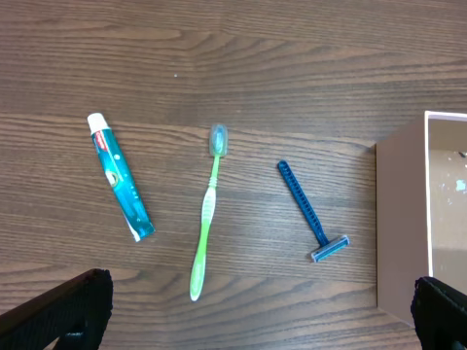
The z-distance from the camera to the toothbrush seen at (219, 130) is 13.3 inches.
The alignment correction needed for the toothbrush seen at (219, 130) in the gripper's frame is 1.7 inches to the left and 1.3 inches down.
